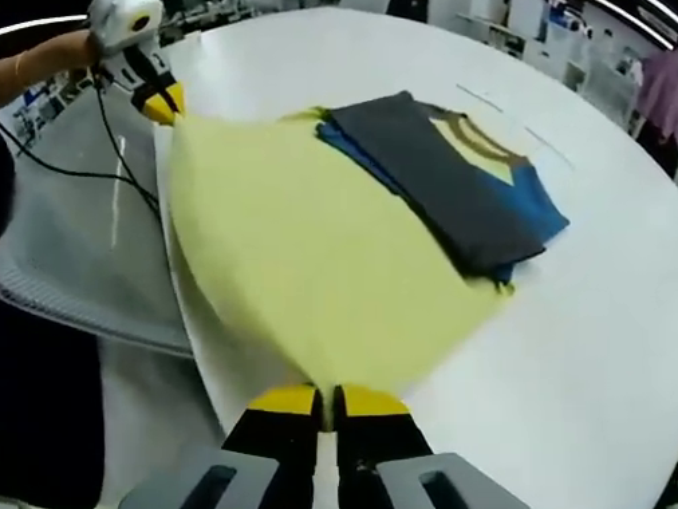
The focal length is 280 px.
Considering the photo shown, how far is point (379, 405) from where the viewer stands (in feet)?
0.286

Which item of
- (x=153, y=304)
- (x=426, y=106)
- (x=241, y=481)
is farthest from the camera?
(x=426, y=106)

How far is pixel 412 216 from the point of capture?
252 millimetres

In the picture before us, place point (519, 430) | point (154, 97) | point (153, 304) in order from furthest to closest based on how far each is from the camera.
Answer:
point (154, 97) > point (153, 304) > point (519, 430)

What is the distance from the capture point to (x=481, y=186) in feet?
0.912

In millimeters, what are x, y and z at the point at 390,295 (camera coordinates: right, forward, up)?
(36, 197, -29)

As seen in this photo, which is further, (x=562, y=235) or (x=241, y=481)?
(x=562, y=235)

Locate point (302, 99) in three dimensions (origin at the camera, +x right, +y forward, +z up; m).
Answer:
(-0.058, 0.416, 0.254)

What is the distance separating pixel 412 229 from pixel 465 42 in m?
1.021

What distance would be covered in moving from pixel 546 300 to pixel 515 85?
61.5 centimetres

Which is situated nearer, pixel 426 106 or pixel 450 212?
pixel 450 212

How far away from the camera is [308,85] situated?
0.455 metres

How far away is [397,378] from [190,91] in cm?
66.5

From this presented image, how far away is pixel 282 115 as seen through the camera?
384 mm

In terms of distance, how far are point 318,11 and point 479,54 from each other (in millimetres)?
1107

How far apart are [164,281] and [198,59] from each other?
2.836ft

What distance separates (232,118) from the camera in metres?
0.392

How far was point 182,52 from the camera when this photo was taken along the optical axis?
83.3 centimetres

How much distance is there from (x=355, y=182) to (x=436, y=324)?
0.152m

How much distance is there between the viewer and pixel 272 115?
1.265 feet

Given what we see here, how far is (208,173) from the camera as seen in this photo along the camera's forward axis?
7.99 inches

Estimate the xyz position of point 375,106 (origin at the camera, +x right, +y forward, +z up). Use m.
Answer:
(0.057, 0.379, 0.218)

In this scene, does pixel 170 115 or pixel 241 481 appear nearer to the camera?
pixel 241 481
